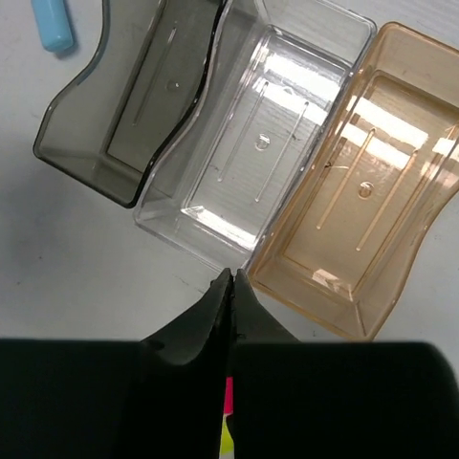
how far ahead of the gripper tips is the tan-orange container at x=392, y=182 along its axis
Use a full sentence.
The gripper's remaining advance to be level with the tan-orange container at x=392, y=182 is 11.1 centimeters.
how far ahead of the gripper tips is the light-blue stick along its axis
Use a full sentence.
The gripper's remaining advance to be level with the light-blue stick is 21.4 centimeters.
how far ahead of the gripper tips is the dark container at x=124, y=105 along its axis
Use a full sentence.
The gripper's remaining advance to be level with the dark container at x=124, y=105 is 18.0 centimeters.
